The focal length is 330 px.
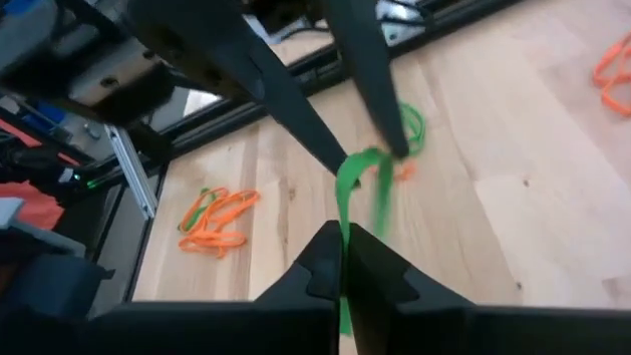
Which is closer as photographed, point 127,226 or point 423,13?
point 423,13

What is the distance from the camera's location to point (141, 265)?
43.6 cm

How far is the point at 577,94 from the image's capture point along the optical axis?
283 millimetres

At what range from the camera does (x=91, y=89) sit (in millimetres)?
121

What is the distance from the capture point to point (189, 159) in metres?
0.524

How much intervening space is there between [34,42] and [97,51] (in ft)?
0.069

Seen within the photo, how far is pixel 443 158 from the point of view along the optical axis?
31.1 centimetres

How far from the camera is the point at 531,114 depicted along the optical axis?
0.293 meters

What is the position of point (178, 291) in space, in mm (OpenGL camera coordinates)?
(-162, -134, -379)

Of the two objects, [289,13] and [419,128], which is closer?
[289,13]

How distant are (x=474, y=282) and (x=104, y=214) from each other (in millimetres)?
2478

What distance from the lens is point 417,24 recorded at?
1.309 feet

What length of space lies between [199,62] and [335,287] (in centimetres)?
8.8

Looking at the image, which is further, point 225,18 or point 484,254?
point 484,254

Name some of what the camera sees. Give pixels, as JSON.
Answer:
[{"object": "green rubber band", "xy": [345, 208]}]

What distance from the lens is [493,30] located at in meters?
0.370

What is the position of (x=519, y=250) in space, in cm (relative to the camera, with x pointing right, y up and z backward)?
(15.1, -5.4, -24.1)

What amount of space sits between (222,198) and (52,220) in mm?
1990
